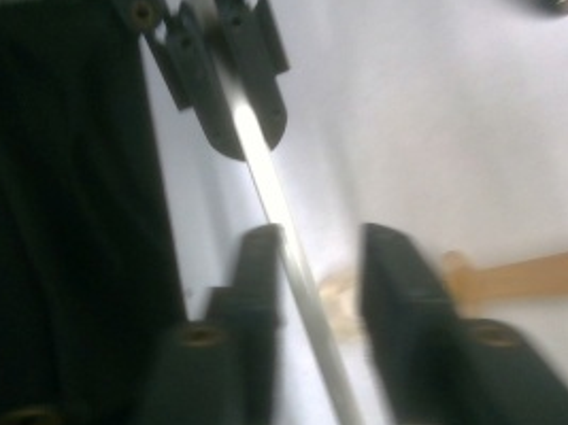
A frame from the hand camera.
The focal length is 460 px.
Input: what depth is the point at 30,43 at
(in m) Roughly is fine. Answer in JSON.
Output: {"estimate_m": 0.22}
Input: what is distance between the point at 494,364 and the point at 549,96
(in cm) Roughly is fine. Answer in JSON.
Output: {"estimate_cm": 18}
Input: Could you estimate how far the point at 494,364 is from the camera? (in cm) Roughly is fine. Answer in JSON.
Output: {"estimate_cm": 6}
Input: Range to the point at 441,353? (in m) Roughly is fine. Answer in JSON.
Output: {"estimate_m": 0.07}
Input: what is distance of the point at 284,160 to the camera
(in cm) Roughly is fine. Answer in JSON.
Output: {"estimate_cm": 20}
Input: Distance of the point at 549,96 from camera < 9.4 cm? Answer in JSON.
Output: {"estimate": false}
